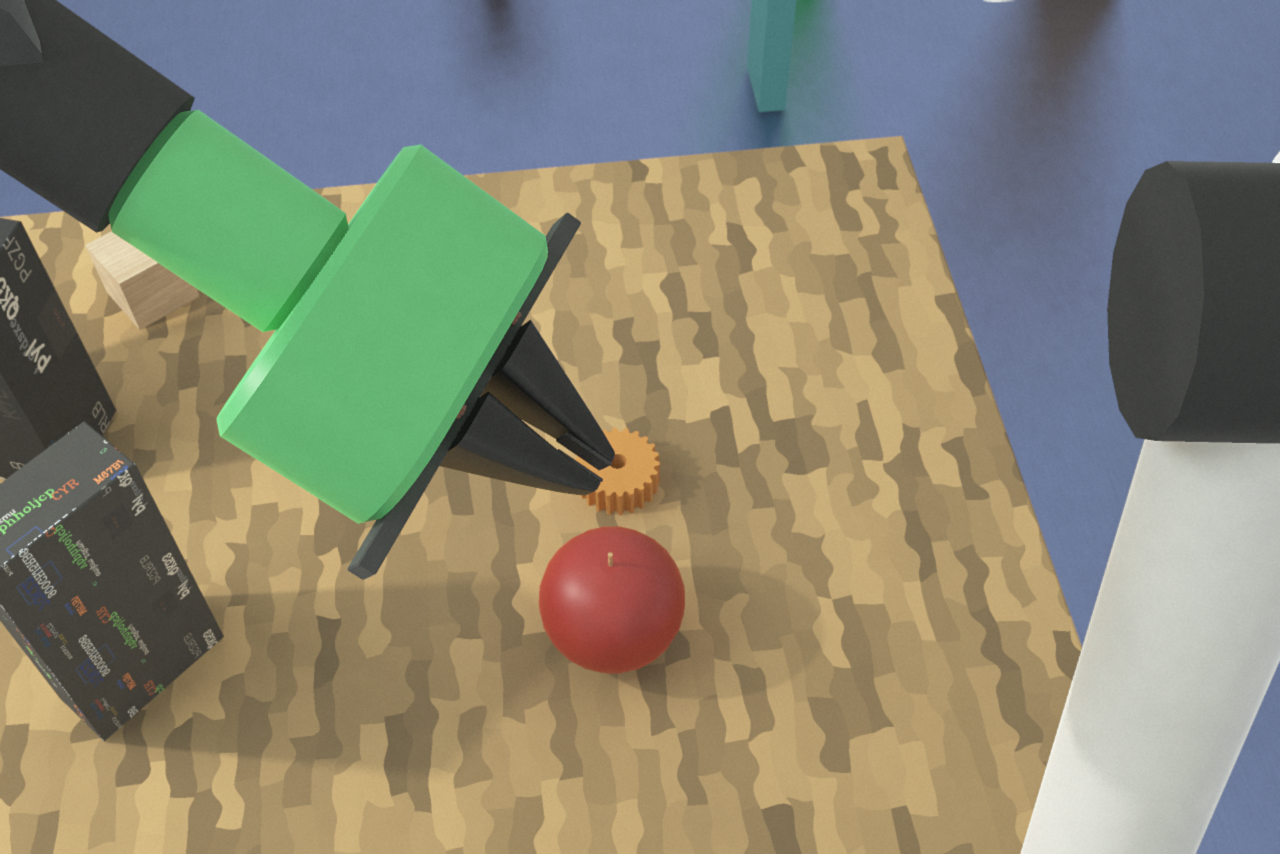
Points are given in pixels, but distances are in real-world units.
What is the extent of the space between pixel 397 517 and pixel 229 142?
113mm

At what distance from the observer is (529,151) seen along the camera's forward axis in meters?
2.199

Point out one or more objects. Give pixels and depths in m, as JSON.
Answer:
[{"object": "block", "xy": [138, 281], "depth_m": 0.921}, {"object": "gear", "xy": [626, 474], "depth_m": 0.849}]

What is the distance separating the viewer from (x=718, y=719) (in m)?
0.776

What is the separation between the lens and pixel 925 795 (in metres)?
0.749

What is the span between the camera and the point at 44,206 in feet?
6.994

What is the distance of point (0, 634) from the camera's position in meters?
0.810

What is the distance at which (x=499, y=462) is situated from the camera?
405 mm

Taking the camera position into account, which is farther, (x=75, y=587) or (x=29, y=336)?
(x=29, y=336)

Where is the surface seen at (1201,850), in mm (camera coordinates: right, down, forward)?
(614, 463, 1525)

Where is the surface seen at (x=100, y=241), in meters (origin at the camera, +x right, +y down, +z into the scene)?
(-0.362, -0.124, 0.934)

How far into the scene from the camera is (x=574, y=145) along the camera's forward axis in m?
2.207

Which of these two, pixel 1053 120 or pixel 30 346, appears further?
pixel 1053 120

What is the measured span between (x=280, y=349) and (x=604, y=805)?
0.446 m

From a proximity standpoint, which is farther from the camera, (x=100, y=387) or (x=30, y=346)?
(x=100, y=387)

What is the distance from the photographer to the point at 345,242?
1.260ft

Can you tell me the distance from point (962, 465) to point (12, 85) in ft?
2.118

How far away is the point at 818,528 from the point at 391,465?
50.7cm
